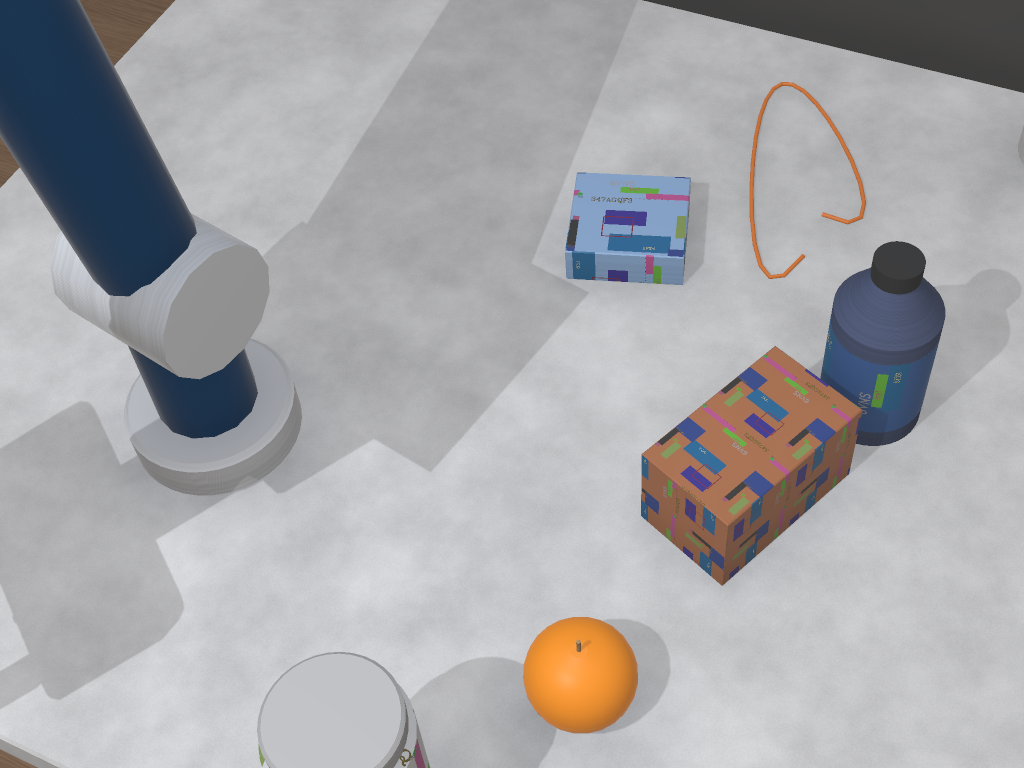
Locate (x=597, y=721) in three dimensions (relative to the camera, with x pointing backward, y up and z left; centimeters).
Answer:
(-79.2, -18.5, -4.7)

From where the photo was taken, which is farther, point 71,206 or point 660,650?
point 660,650

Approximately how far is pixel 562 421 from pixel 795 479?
0.569ft

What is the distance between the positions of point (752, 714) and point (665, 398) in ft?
0.754

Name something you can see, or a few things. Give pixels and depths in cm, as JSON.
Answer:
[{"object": "box", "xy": [628, 228], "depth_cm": 102.0}]

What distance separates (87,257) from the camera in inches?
31.02

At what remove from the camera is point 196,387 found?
0.886 m

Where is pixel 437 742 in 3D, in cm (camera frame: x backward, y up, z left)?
(-82.8, -20.6, 4.3)

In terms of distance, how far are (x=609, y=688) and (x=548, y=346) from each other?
0.943ft

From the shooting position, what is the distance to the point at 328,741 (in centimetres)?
67.9

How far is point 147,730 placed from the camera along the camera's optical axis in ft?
2.770

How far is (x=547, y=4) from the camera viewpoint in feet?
4.014

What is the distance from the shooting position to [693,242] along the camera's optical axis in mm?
1048

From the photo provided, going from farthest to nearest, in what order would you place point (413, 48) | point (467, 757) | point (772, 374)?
point (413, 48), point (772, 374), point (467, 757)

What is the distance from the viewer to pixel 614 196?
1.040 m

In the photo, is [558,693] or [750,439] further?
[750,439]

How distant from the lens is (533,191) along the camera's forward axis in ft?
3.577

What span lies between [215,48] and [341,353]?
36.1 centimetres
